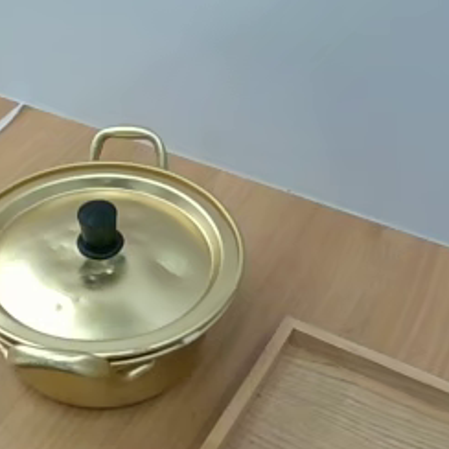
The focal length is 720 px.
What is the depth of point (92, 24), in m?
0.568
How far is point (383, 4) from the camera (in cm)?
44.0
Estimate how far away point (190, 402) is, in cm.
43.9
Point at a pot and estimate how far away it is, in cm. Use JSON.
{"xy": [100, 267], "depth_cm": 41.1}
